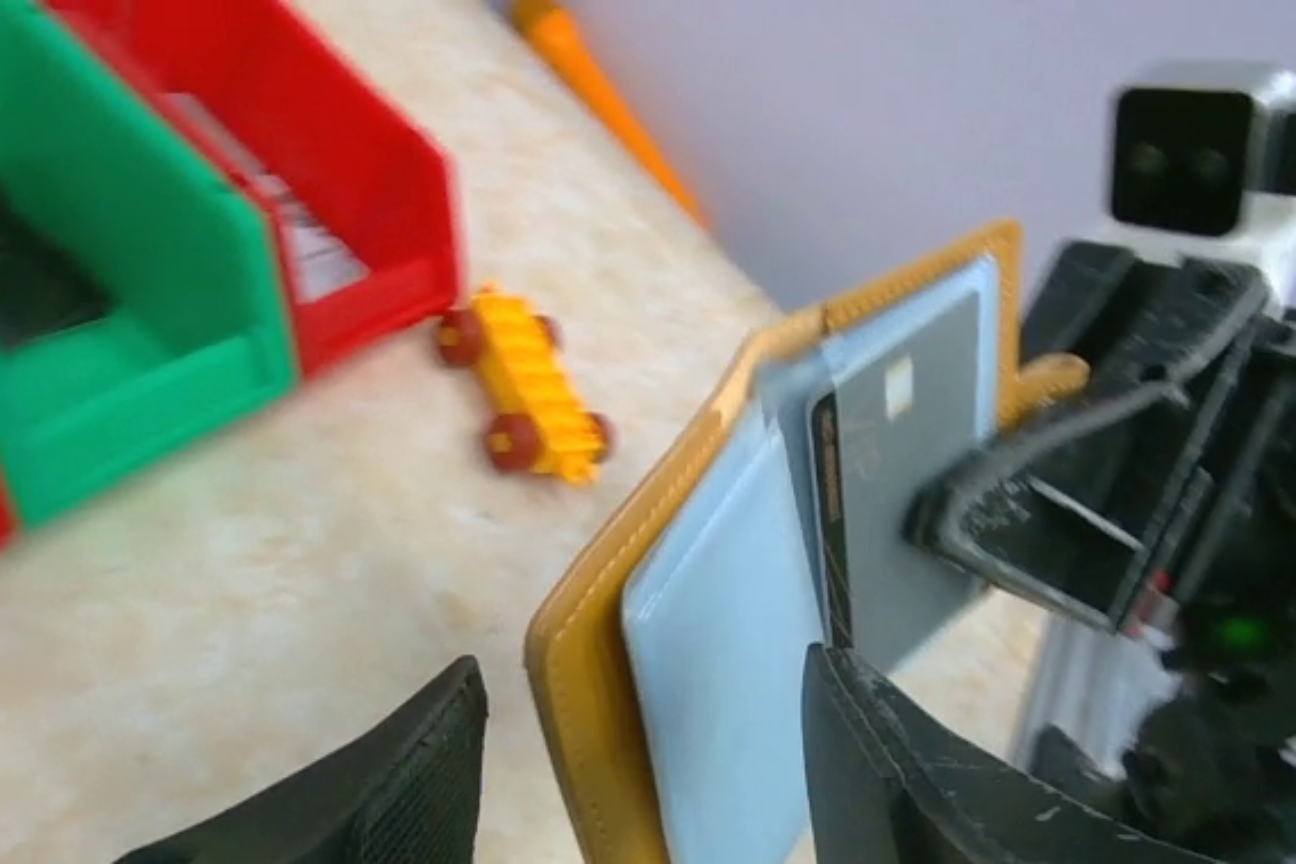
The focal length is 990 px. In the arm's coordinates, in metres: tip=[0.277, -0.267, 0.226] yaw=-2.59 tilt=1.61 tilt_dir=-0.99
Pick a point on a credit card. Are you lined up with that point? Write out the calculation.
Credit card: at (908, 444)
Spot straight below the gripper: (659, 673)
Offset right in the picture ≈ 0.051 m
Offset up in the picture ≈ 0.070 m
Picture right, in the arm's axes = (cos(yaw), sin(yaw)) = (cos(-2.59), sin(-2.59)) = (-0.852, -0.524)
Picture up, in the arm's axes = (-sin(yaw), cos(yaw)) = (0.524, -0.852)
Move = offset right × picture right + offset up × picture up = 0.051 × (-0.852, -0.524) + 0.070 × (0.524, -0.852) = (-0.007, -0.086) m
New position = tip + move = (0.277, -0.267) + (-0.007, -0.086) = (0.270, -0.353) m
Distance to move = √((-0.007)² + (-0.086)²) = 0.086 m
Lined up (within 0.02 m)? 0.086 ≥ 0.02, so no
